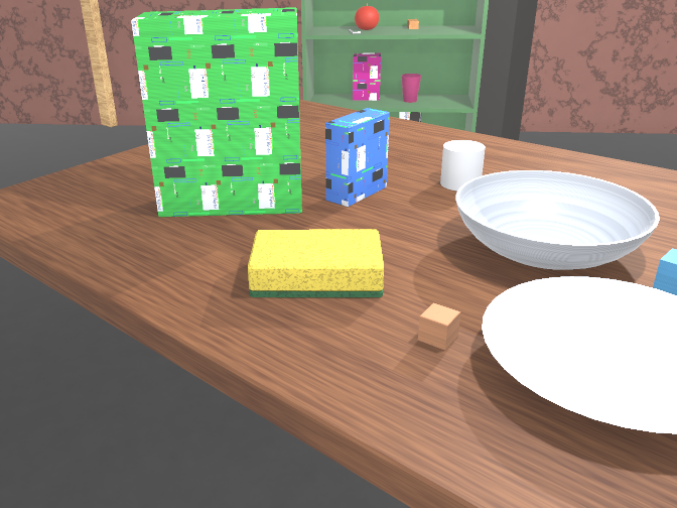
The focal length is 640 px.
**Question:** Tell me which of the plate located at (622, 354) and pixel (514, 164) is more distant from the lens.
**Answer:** Pixel (514, 164).

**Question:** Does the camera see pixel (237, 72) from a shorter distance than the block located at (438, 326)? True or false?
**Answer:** False.

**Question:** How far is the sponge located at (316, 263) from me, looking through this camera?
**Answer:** Approx. 53.9 centimetres.

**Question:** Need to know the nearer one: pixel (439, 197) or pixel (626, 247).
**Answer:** Pixel (626, 247).

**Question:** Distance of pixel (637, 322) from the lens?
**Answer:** Approx. 50.5 centimetres.

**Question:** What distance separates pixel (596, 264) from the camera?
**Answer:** Approx. 56.0 centimetres.

